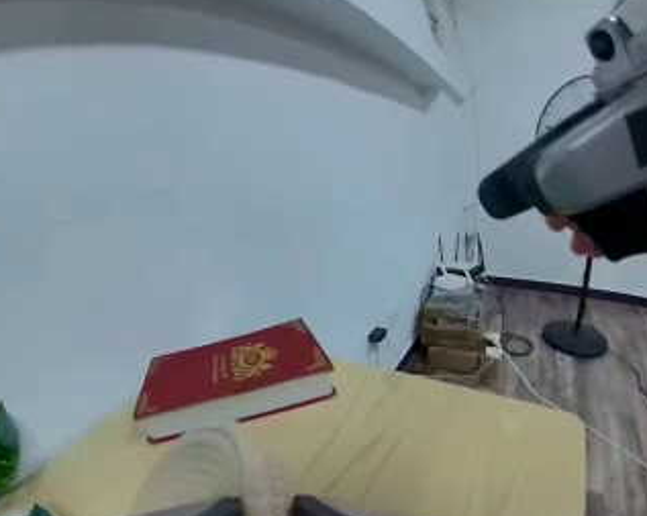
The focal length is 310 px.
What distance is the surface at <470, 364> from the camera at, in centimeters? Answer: 148.4 cm
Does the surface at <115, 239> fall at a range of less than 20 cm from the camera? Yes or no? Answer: no
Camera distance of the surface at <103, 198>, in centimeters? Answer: 42.0 cm
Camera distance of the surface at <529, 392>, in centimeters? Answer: 127.2 cm
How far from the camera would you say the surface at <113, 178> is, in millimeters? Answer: 436 mm
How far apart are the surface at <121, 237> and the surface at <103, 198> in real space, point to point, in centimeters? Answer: 6.8 cm
